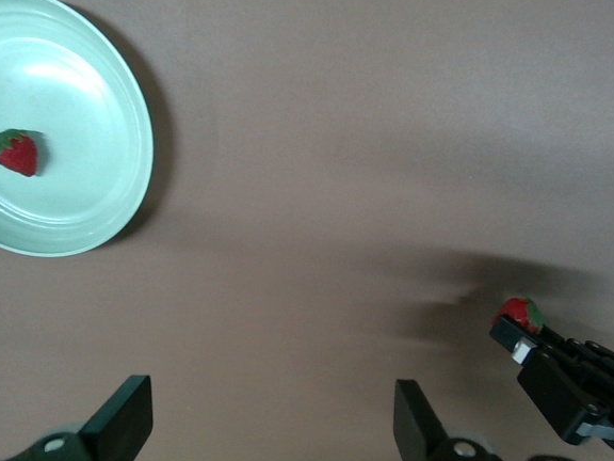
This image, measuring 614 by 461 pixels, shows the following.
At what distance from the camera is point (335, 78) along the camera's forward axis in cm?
31.8

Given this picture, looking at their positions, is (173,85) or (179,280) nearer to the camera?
(173,85)

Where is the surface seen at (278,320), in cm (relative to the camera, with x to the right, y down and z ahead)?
(-2.6, 8.3, 37.8)

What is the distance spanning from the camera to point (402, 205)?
13.59 inches

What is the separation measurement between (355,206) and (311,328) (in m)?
0.121

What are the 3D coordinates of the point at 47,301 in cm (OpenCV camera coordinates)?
(-24.3, 6.6, 37.7)

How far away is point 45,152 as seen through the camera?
1.089 ft

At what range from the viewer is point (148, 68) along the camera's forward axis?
0.317 metres

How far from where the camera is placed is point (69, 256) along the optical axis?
0.363 metres

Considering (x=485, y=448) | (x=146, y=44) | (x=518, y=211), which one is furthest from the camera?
(x=518, y=211)

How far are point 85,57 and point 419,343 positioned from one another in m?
0.366

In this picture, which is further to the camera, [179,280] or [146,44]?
[179,280]

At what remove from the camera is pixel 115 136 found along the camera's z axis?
0.327 metres

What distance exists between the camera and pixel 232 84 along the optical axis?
32.0 cm

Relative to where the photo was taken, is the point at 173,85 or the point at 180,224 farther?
the point at 180,224

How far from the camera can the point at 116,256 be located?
362 mm

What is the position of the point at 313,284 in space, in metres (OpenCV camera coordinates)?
(0.006, 0.048, 0.367)

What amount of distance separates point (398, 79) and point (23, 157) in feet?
0.963

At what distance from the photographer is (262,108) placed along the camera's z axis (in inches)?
12.78

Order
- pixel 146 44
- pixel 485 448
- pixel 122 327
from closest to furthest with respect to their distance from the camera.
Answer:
1. pixel 485 448
2. pixel 146 44
3. pixel 122 327

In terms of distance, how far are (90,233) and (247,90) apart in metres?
0.176

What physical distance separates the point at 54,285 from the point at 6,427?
18.8 cm

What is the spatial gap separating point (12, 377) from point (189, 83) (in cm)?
34.4
